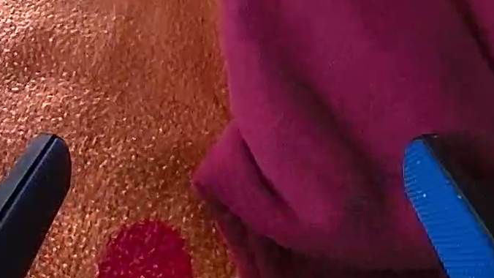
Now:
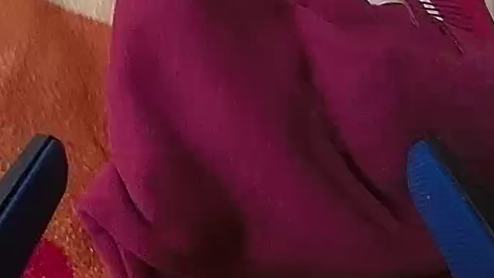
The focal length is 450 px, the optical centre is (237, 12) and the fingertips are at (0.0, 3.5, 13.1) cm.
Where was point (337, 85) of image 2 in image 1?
[493, 5]
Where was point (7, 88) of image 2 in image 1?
[109, 53]
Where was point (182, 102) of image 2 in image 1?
[310, 38]
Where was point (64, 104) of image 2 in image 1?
[177, 63]
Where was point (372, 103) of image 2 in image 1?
out of view
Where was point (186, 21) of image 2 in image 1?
out of view
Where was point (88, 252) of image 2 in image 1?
[209, 233]
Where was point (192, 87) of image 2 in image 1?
[320, 18]
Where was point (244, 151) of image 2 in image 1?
[390, 91]
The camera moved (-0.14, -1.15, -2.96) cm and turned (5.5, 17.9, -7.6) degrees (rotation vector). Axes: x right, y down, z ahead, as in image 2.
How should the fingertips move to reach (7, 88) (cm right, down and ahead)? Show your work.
In image 1: (109, 53)
Lens distortion: too large to triangulate
Depth by eye: about 16.2 cm
Right of the camera: about -9.2 cm
Down from the camera: about 3.0 cm
Offset = (right, down, depth) - fingertips = (-9.2, 3.0, 16.2) - (0.0, 3.5, 13.1) = (-9.2, -0.5, 3.1) cm
Between the fingers? no
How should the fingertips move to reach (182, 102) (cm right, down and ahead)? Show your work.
In image 1: (310, 38)
Lens distortion: too large to triangulate
Depth by eye: about 16.5 cm
Right of the camera = (x - centre x) * depth / focal length = (182 - 237) * 16.5 / 450 = -2.0 cm
Down from the camera = (y - centre y) * depth / focal length = (102 - 12) * 16.5 / 450 = 3.3 cm
Offset = (right, down, depth) - fingertips = (-2.0, 3.3, 16.5) - (0.0, 3.5, 13.1) = (-2.0, -0.2, 3.4) cm
Between the fingers? no
